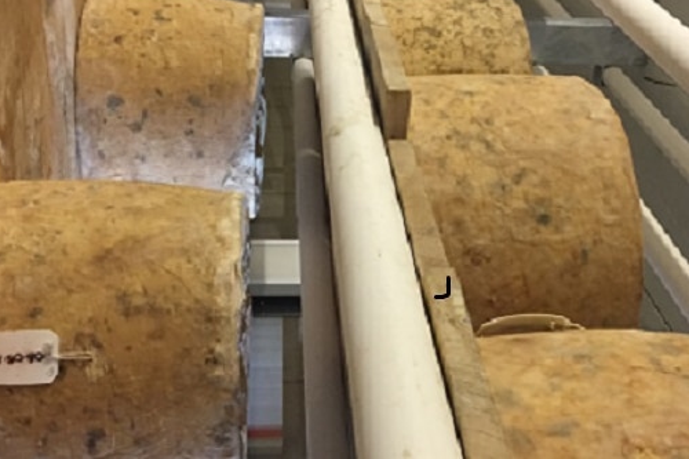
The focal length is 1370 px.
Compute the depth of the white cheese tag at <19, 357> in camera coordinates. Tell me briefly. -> The depth is 103.3 cm.
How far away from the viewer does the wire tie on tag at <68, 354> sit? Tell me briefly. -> It's about 103.4 cm away.
